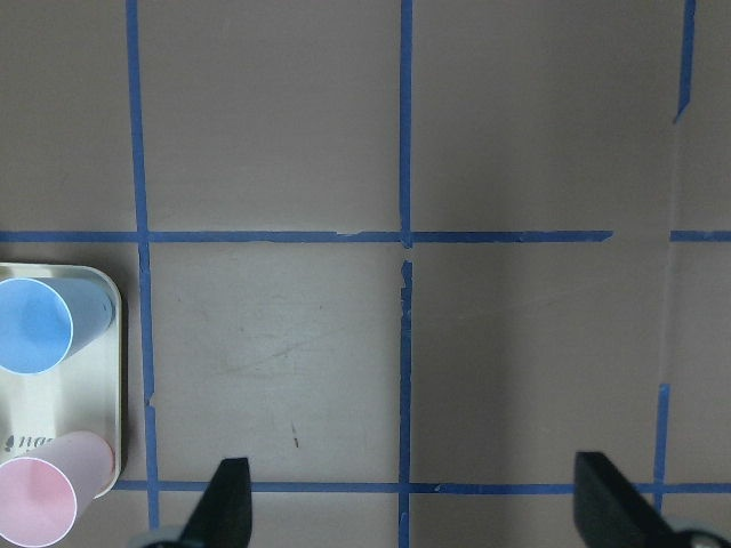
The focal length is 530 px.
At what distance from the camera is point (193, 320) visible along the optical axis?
49.4 cm

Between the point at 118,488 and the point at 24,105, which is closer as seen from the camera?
the point at 24,105

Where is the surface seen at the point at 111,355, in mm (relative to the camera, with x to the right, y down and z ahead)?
(-241, 74, 495)

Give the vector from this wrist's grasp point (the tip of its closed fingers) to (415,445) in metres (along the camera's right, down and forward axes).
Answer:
(0.032, 0.104, 0.342)

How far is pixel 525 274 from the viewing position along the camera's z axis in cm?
48.4

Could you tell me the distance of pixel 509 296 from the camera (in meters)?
0.49

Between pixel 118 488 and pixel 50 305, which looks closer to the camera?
pixel 50 305

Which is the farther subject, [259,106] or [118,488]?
[118,488]

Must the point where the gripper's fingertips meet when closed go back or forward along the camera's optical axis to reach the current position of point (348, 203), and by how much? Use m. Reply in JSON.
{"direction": "forward", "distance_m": 0.320}

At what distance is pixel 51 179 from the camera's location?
1.582 feet

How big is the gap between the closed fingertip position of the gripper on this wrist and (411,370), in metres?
0.34

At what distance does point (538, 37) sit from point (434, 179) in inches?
5.99

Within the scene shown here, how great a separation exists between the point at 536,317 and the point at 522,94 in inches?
7.93

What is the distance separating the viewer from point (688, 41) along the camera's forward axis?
461 mm

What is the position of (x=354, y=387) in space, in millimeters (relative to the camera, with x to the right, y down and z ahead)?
(-13, 105, 498)

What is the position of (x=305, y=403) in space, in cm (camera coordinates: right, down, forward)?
(-6.0, 12.0, 50.0)

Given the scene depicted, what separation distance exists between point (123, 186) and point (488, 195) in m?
0.33

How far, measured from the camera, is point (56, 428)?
504 mm

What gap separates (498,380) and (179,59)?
1.345 feet

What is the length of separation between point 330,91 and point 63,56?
0.789ft

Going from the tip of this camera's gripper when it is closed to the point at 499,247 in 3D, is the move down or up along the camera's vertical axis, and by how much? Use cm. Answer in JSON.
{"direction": "up", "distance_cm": 8.4}

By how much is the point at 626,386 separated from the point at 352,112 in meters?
0.36

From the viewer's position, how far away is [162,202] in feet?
1.58

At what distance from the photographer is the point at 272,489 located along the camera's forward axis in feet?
1.67

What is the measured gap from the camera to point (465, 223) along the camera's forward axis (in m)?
0.48
